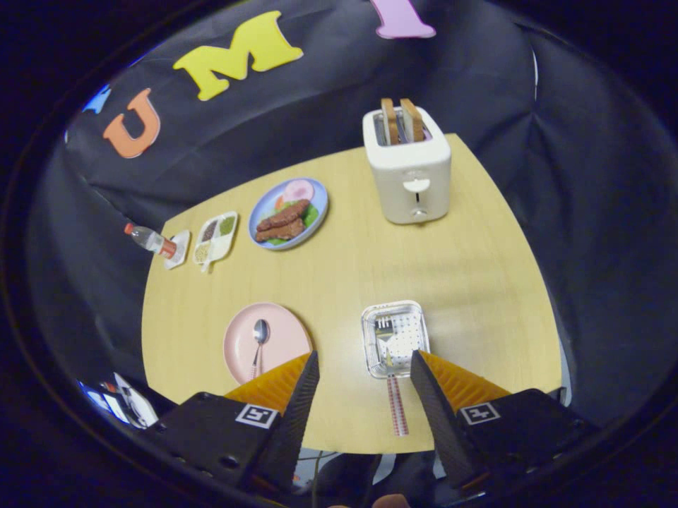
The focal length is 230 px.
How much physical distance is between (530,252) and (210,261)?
2.299ft

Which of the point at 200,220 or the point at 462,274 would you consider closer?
the point at 462,274

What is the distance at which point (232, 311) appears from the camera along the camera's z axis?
1.455 feet

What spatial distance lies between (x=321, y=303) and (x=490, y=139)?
80.2cm

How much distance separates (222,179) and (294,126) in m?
0.351

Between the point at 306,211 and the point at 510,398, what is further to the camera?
the point at 306,211

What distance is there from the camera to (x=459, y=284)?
1.062ft

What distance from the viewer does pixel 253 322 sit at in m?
0.406

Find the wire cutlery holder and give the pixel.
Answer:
(395,337)

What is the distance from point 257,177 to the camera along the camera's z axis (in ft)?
2.405

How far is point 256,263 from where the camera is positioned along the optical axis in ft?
1.586

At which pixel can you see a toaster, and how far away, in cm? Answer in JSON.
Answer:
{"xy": [408, 169], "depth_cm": 26.8}

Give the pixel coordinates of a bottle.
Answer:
(149, 240)

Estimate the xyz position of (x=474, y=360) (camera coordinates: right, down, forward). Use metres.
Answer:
(0.195, 0.183, 0.256)

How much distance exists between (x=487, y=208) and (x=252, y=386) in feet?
1.511

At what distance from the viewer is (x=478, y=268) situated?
1.058 ft

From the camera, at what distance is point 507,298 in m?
0.280

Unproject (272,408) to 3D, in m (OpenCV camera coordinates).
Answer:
(-0.031, 0.075, 0.071)

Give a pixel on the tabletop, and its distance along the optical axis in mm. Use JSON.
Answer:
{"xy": [345, 282], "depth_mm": 397}

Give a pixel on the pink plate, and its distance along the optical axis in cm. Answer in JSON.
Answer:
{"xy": [272, 343], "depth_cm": 37.6}

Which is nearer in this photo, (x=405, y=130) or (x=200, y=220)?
(x=405, y=130)

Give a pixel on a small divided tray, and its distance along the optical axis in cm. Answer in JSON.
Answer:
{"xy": [216, 238], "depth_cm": 54.5}

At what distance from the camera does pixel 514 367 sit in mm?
222
